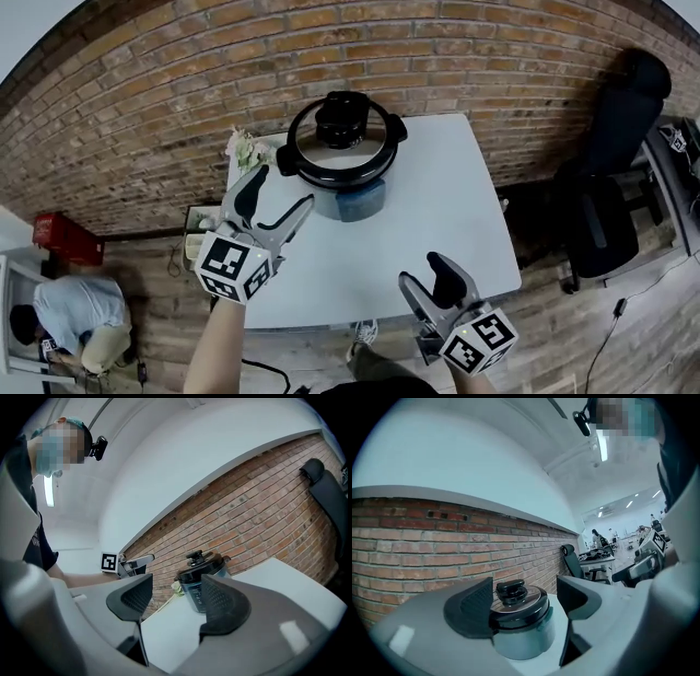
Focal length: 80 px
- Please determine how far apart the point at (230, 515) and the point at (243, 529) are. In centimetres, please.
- approx 12.7 cm
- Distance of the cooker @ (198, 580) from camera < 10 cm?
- no
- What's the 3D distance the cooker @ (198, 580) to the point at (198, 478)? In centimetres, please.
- They're about 59.9 cm apart.
